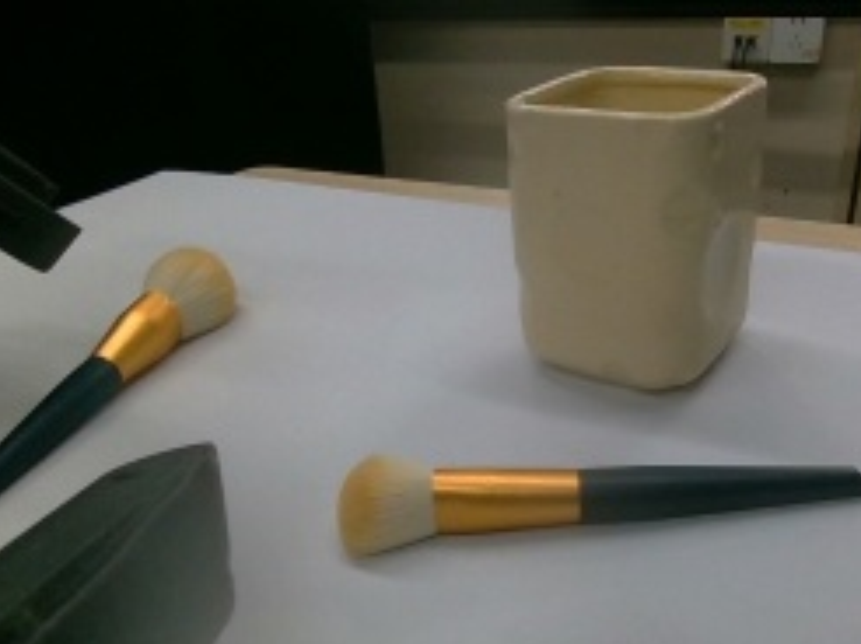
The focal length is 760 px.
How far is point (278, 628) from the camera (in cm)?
21.8
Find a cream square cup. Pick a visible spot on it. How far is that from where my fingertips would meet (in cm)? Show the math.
Where the fingertips would meet: at (587, 462), depth ≈ 11.2 cm
Cream square cup: at (635, 138), depth ≈ 25.0 cm
Forward = object depth - fingertip depth = 25.0 - 11.2 = 13.8 cm
Right of the fingertips ≈ 2.7 cm
Down from the fingertips ≈ -9.9 cm
Total distance = sqrt(forward^2 + right^2 + down^2) = sqrt(13.8^2 + 2.7^2 + (-9.9)^2) = 17.2 cm
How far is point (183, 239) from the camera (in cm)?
50.6
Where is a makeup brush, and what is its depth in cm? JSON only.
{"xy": [187, 306], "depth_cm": 36.5}
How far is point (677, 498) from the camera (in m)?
0.241
